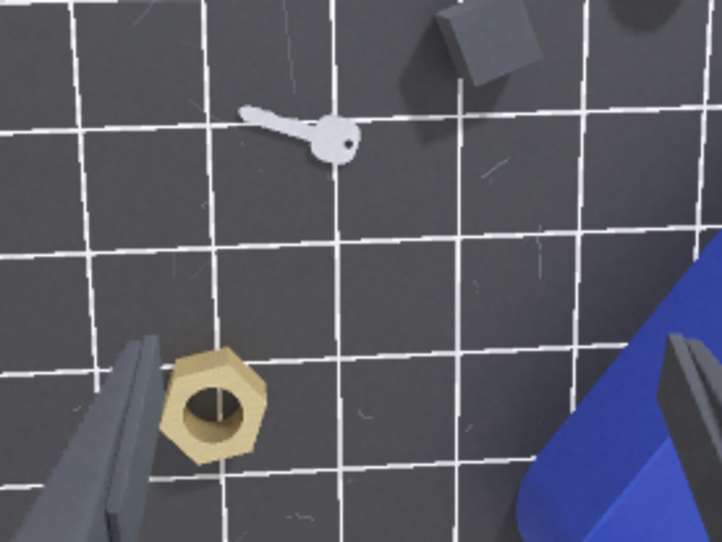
Query: How far is the nut at pixel column 213, row 433 from me, looking through this camera?
1. 457 millimetres
2. 234 millimetres
Result: 1
Query: Now find how far pixel column 406, row 386 is from the block at pixel column 490, row 35.
1. 154 millimetres
2. 246 millimetres
3. 394 millimetres
Result: 1
Query: Give me the range from the camera to the key at pixel column 317, row 134.
1. 178 millimetres
2. 433 millimetres
3. 278 millimetres
Result: 2
Query: Please tell me the depth of pixel column 406, row 386 as seen from the camera.
1. 691 millimetres
2. 474 millimetres
3. 1006 millimetres
4. 326 millimetres
Result: 2
